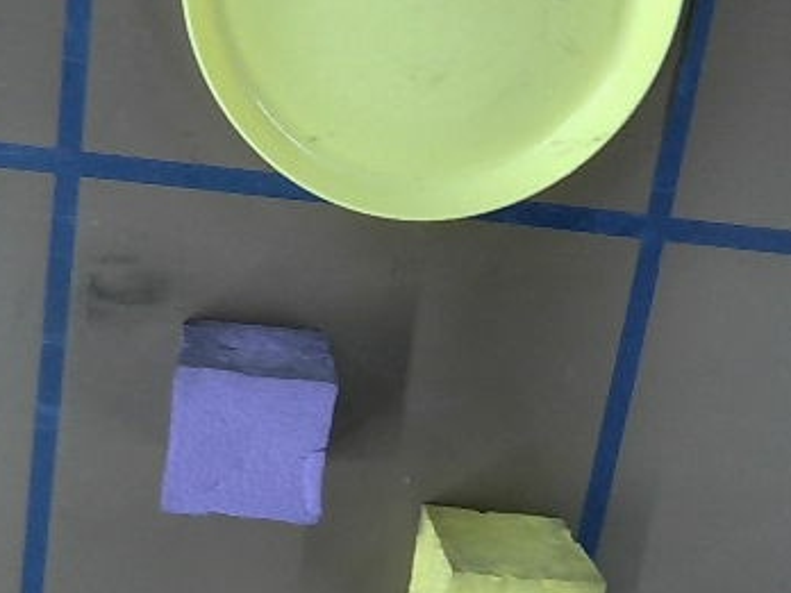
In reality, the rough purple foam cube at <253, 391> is two inches wide.
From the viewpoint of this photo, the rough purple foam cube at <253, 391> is fifteen inches away.
